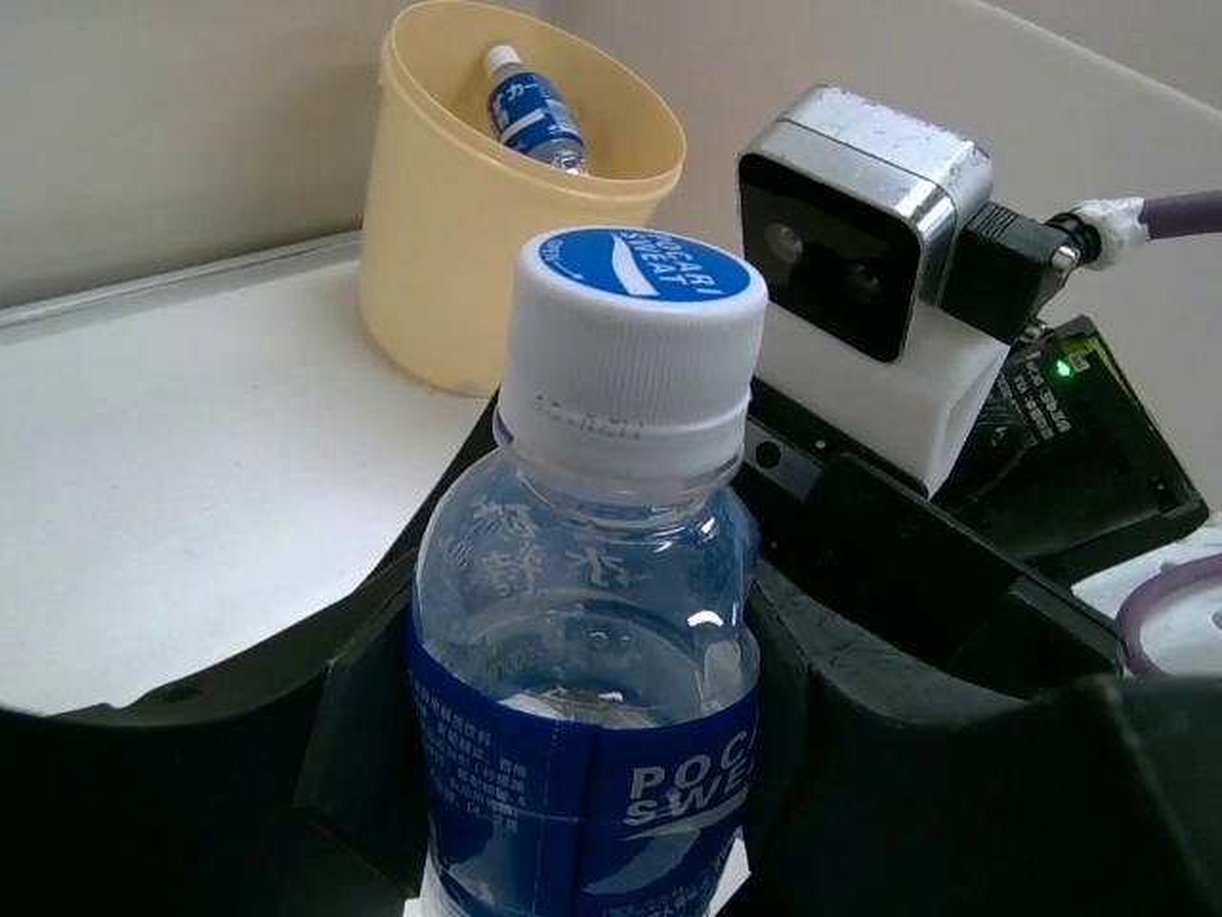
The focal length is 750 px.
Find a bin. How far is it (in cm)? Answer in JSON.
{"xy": [480, 251], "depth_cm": 54.0}
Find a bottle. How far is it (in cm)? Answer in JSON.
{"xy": [594, 633], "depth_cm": 9.2}
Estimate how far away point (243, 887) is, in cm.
6.8
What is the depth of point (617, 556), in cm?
9.5
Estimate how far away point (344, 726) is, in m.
0.09
